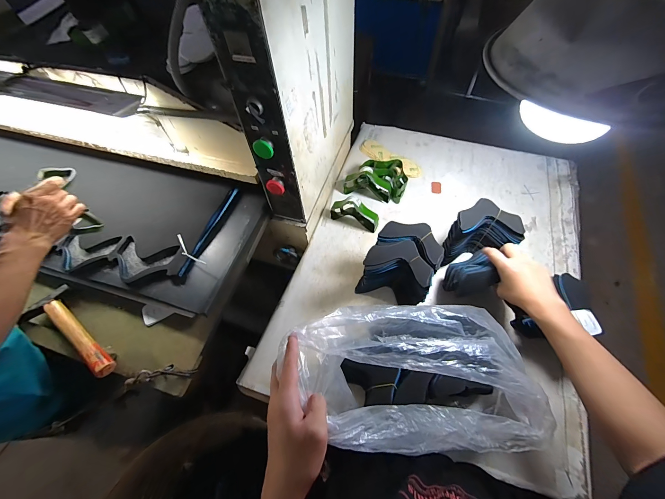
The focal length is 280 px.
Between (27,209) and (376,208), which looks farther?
(376,208)

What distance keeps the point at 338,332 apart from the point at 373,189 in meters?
0.561

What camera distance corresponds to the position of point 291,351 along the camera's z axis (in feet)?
1.168

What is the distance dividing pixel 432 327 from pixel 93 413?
760mm

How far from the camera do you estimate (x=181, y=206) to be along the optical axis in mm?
732

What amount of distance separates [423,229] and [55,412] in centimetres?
89.8

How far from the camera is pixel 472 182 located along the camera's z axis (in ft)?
3.072

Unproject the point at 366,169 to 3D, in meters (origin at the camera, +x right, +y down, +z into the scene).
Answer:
(0.100, -0.240, 0.835)

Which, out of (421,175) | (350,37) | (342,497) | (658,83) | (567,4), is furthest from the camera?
(421,175)

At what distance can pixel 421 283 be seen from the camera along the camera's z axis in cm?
59.2

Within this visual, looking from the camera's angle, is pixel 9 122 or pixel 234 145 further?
pixel 9 122

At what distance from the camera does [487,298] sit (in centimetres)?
72.9

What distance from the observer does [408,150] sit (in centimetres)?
105.5

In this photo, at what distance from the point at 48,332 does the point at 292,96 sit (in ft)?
2.390

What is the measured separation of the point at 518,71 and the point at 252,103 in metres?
0.384

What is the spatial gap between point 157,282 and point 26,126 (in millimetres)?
681

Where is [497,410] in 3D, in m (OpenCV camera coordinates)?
(0.276, 0.269, 0.469)

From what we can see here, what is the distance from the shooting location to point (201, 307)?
0.585 m

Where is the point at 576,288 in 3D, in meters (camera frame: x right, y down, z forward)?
(0.547, 0.087, 0.629)

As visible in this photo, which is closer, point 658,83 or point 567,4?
point 658,83

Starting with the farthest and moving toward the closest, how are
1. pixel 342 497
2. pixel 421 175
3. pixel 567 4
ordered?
pixel 421 175
pixel 342 497
pixel 567 4

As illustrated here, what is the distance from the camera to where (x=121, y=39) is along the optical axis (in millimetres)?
621

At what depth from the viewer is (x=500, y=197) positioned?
0.908 metres
